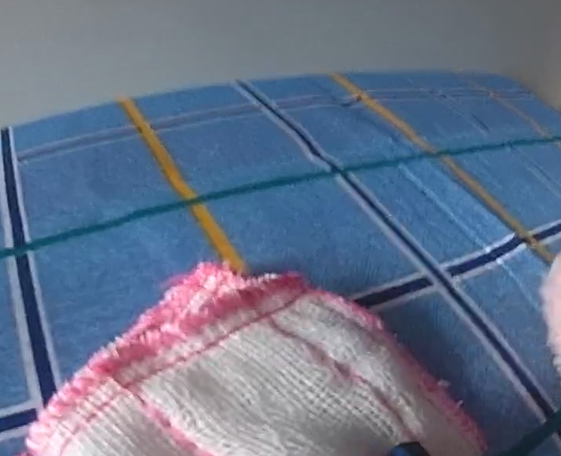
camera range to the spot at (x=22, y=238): 0.18 m
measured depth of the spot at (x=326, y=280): 0.18 m
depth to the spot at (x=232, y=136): 0.26 m
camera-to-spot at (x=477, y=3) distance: 0.39 m
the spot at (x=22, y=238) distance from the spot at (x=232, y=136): 0.13 m
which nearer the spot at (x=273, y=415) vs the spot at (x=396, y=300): The spot at (x=273, y=415)
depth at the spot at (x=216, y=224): 0.20 m
